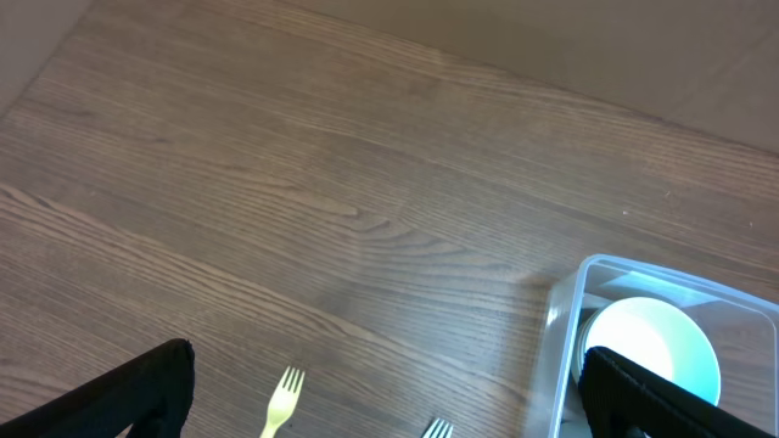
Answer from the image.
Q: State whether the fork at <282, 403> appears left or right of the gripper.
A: Left.
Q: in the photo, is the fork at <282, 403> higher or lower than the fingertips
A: Lower.
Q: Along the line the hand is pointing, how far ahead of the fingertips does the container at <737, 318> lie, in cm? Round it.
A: Around 22 cm.
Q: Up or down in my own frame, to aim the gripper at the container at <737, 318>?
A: Down.
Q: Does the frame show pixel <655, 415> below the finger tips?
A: Yes.
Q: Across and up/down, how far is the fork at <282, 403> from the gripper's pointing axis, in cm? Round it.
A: Left 11 cm, down 27 cm.
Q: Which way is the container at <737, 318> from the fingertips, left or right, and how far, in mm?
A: Right 320 mm.
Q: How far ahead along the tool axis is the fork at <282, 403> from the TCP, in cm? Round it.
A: Around 20 cm.
